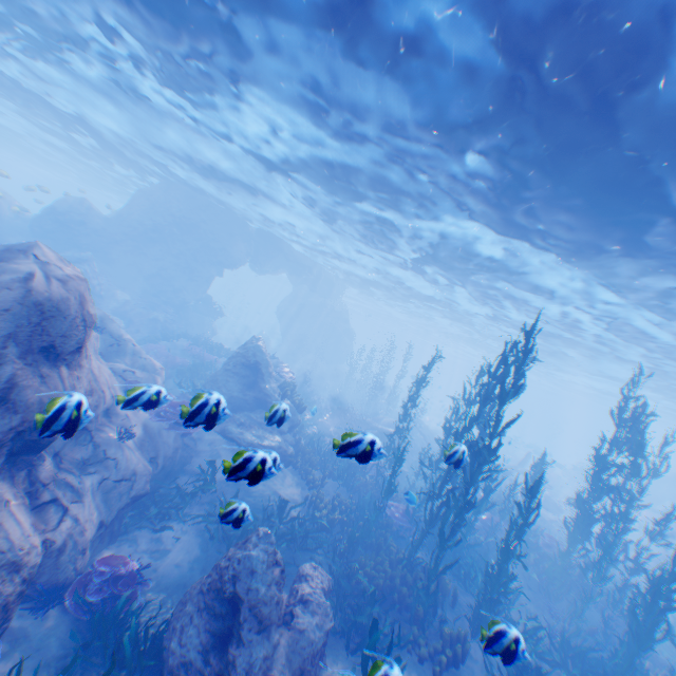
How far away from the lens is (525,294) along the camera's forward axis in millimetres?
19578

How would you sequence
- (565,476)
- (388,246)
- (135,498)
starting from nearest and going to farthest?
(135,498)
(388,246)
(565,476)

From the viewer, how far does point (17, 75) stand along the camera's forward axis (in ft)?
60.1

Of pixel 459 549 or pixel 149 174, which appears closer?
pixel 459 549

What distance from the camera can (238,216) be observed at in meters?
29.7

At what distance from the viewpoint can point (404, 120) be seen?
9.66m

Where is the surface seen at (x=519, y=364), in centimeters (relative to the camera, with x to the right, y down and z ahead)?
(460, 68, 858)

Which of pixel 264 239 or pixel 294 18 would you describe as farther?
pixel 264 239

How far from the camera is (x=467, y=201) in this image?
12.4m

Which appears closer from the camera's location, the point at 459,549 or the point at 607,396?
the point at 459,549

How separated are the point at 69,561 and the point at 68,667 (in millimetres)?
2286

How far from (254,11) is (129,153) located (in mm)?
21538

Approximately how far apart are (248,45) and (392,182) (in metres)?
6.38

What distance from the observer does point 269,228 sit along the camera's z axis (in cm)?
2952

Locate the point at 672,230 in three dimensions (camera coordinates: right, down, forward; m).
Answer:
(9.51, -3.05, 9.62)

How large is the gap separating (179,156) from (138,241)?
355 inches

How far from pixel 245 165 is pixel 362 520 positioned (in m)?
17.6

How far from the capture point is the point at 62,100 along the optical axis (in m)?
19.3

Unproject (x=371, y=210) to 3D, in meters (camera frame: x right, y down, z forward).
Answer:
(1.66, -6.34, 16.83)

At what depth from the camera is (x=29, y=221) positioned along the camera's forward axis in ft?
82.1

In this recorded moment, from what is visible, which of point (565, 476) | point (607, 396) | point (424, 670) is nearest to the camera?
point (424, 670)

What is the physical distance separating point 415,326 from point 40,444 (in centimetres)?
5354

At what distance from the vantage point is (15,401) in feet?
17.9
